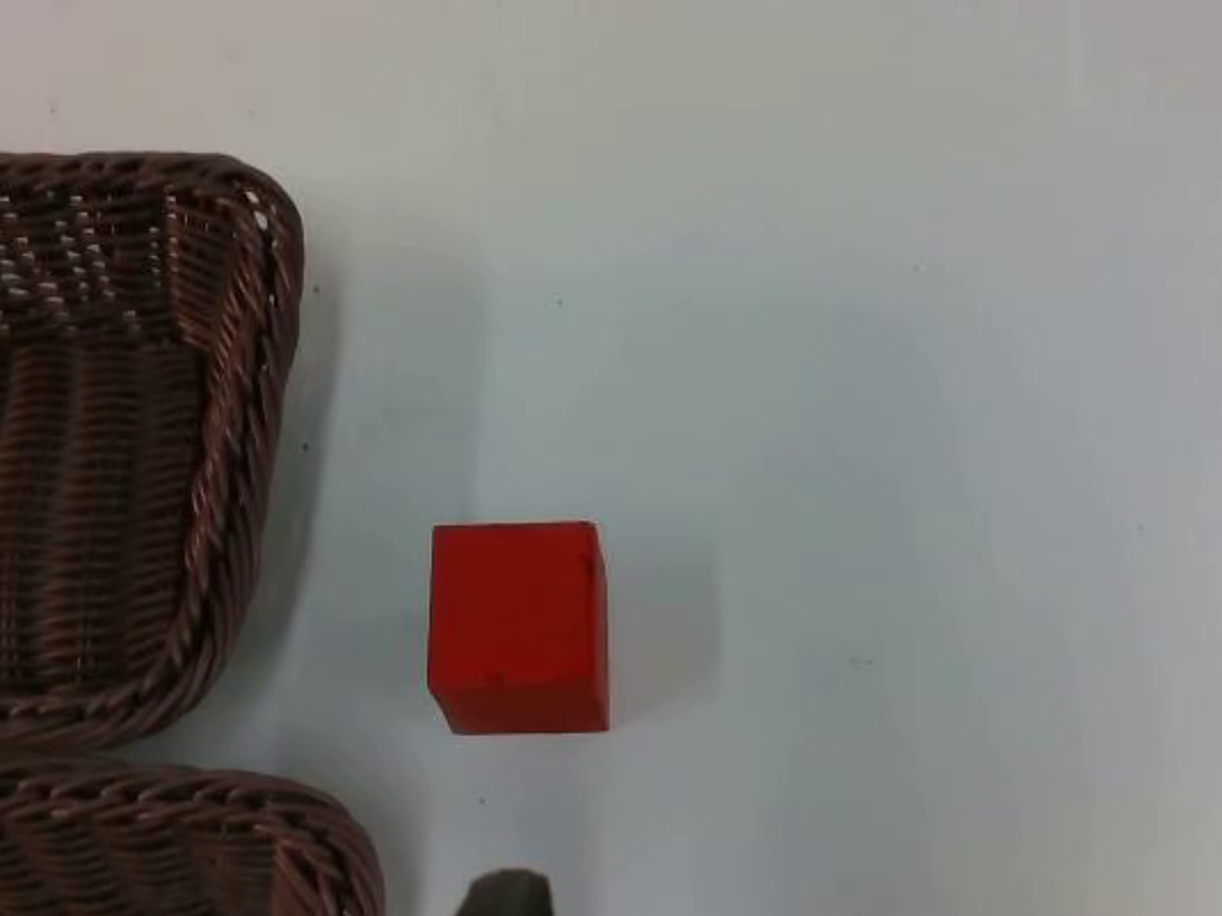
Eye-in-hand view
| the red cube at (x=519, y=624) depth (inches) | 15.4 |
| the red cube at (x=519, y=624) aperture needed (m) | 0.050 |
